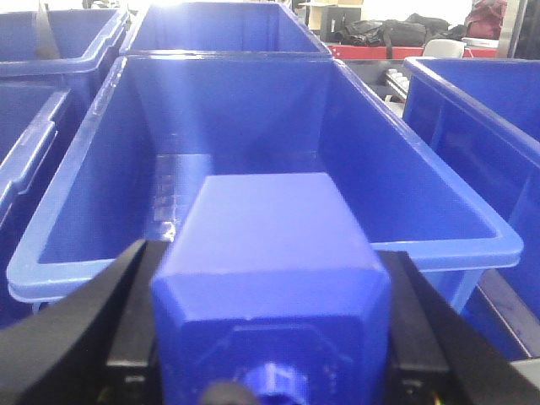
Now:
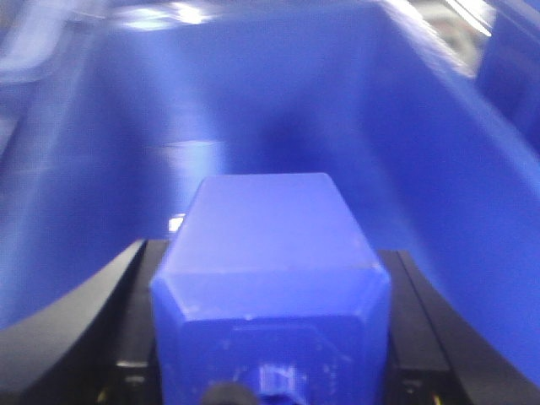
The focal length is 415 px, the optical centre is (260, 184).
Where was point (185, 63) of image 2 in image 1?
[190, 90]
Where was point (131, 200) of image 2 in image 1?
[136, 185]
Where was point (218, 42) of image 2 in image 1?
[217, 77]
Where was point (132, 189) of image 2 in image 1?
[138, 179]
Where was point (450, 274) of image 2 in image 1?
[371, 231]
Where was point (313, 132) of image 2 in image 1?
[283, 155]
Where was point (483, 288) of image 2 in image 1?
[388, 229]
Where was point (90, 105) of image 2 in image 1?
[119, 105]
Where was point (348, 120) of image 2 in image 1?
[310, 148]
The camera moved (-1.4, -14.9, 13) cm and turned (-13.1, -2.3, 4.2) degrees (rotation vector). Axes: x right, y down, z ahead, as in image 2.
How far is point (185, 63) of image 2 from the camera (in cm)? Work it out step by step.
In image 1: (190, 90)
Lens distortion: small
Without the rotation = (190, 90) rotated by (13.1, 2.3, -4.2) degrees = (191, -11)
Disparity in y = -11 - 63 = -74 px
Pixels from centre = -11 - 184 = -195 px
Depth = (focal length * move down - pixels from centre * move ahead) / disparity = (415 * (-14.9) - (-195) * 13) / (-74) = (-6183.5 - (-2535)) / (-74) = -3648.5 / (-74) = 49.3 cm
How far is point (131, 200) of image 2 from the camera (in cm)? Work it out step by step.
In image 1: (136, 185)
Lens distortion: small
Without the rotation = (136, 185) rotated by (13.1, 2.3, -4.2) degrees = (148, 98)
Disparity in y = 98 - 200 = -102 px
Pixels from centre = 98 - 184 = -86 px
Depth = (focal length * move down - pixels from centre * move ahead) / disparity = (415 * (-14.9) - (-86) * 13) / (-102) = (-6183.5 - (-1118)) / (-102) = -5065.5 / (-102) = 49.7 cm
